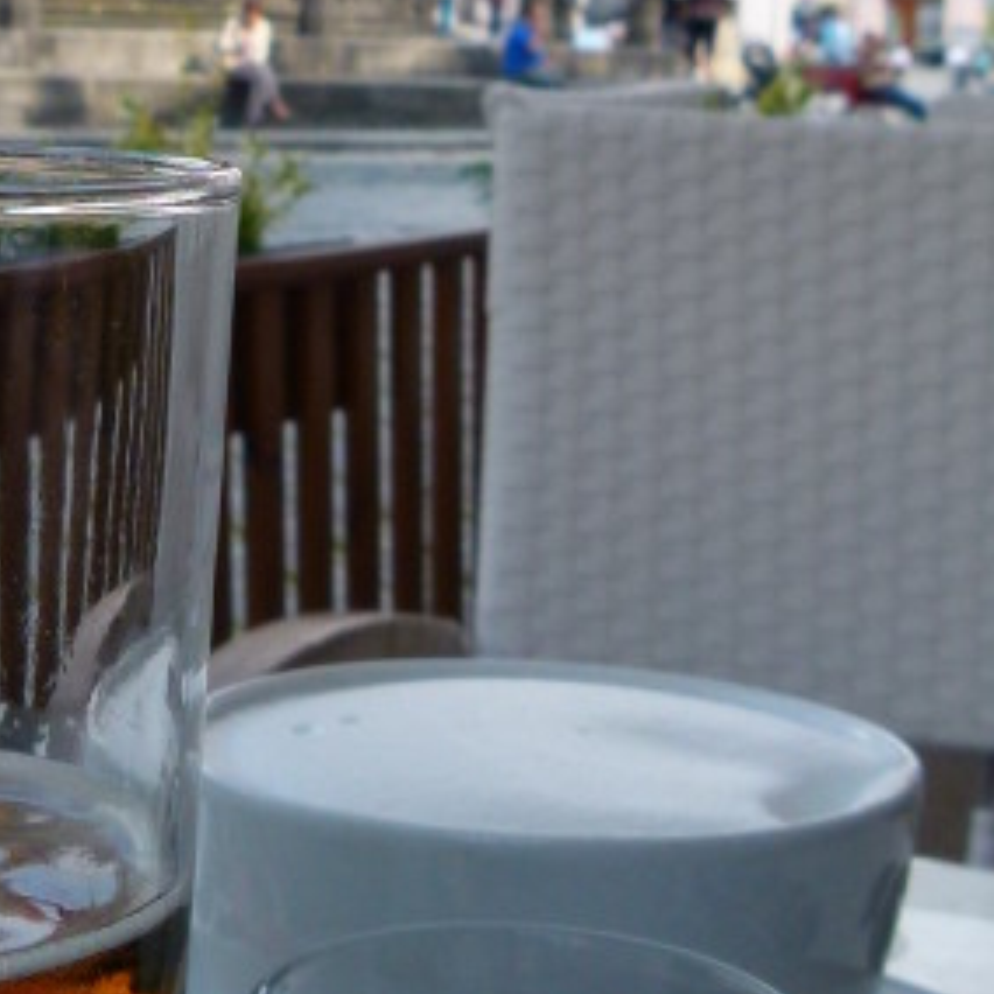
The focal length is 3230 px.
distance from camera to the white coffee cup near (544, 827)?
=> 37cm
